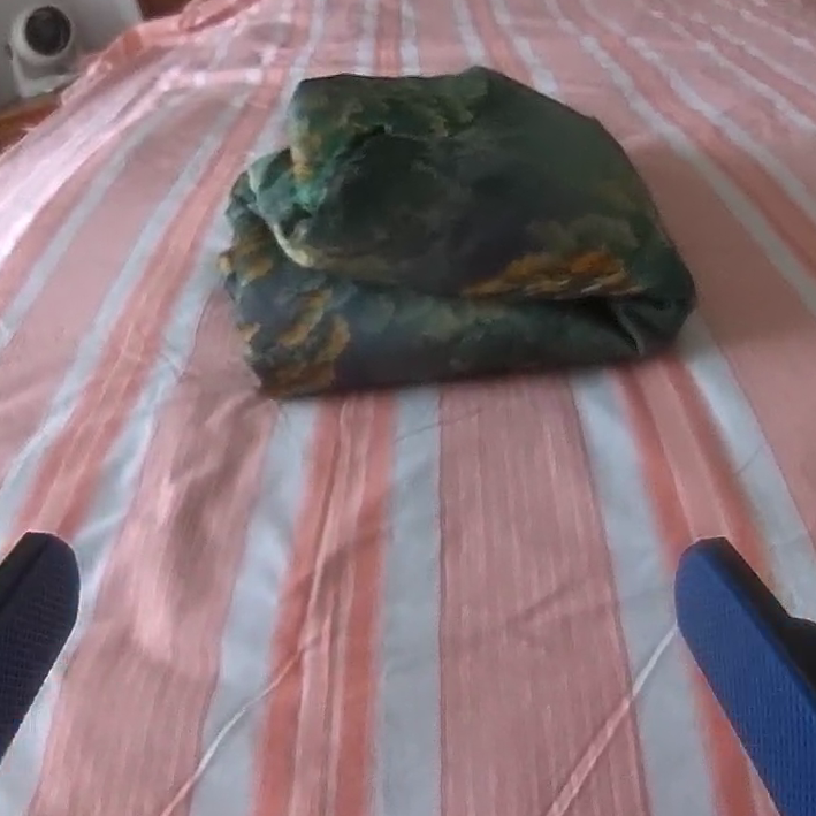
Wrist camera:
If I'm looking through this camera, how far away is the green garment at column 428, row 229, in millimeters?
The camera is 384 mm from the green garment at column 428, row 229.
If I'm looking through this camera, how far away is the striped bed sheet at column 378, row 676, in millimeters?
The camera is 280 mm from the striped bed sheet at column 378, row 676.
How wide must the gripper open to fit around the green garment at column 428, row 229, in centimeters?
Maybe 29 cm.
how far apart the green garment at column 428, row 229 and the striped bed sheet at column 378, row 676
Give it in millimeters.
approx 231 mm
